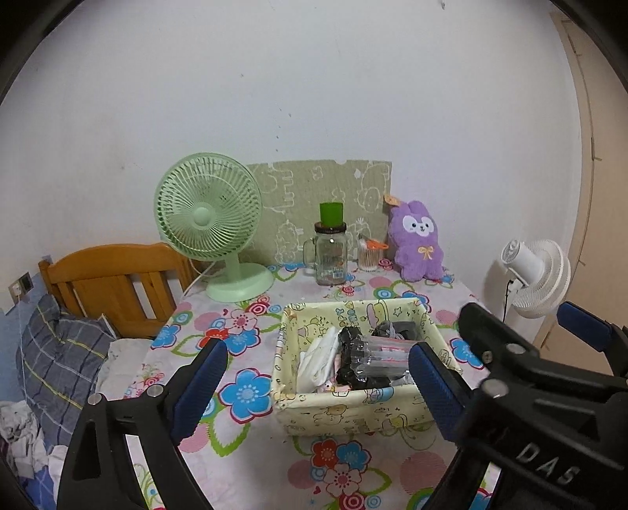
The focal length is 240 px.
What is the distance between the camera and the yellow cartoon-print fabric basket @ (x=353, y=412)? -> 20.9 centimetres.
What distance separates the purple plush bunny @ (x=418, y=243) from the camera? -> 55.2 centimetres.
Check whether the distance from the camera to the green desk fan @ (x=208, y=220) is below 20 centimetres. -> Nope.
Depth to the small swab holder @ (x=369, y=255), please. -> 60.3 centimetres.
